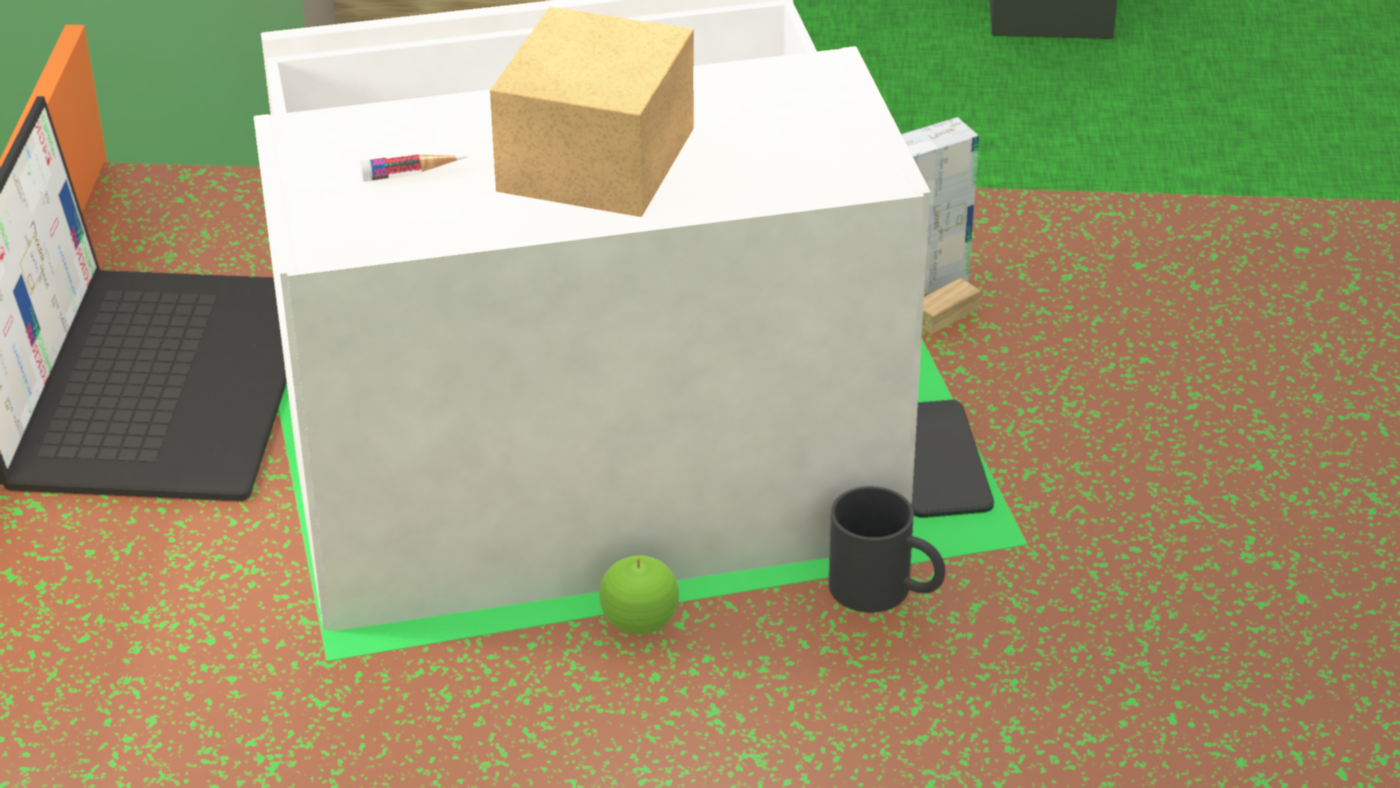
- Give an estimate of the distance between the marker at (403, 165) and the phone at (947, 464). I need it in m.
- 0.61 m
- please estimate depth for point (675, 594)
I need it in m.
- 2.28 m
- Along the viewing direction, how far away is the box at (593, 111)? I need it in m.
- 2.09 m
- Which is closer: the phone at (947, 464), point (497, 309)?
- point (497, 309)
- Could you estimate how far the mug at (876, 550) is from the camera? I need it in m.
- 2.28 m
